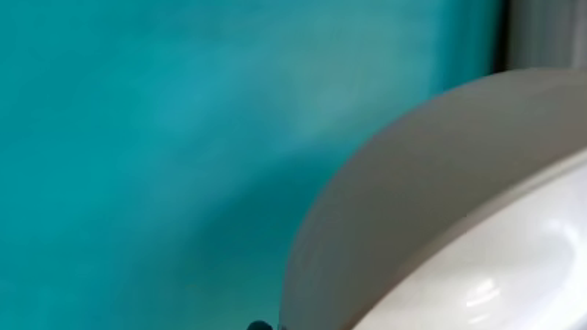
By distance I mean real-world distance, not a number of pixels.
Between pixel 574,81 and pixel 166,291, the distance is 0.215 m.
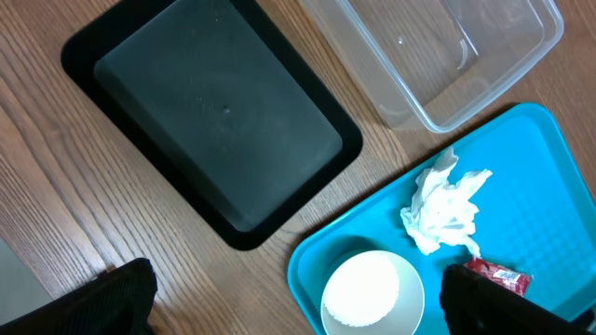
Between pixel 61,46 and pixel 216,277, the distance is 0.299 m.
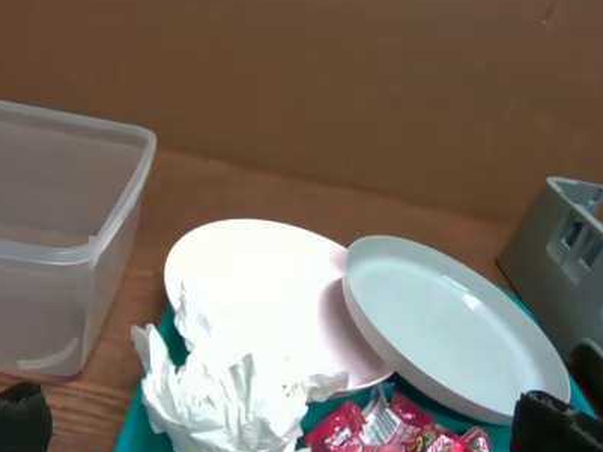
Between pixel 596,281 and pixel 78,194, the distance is 0.429 m.
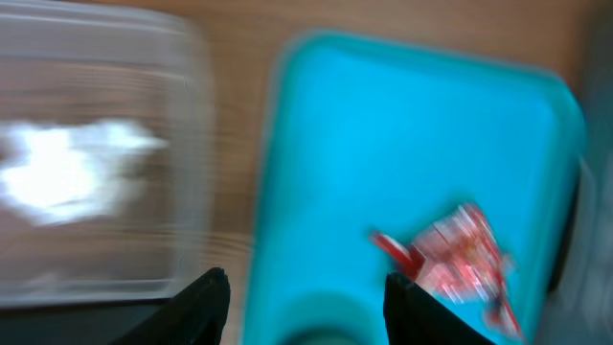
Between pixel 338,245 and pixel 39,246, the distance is 0.284 m.
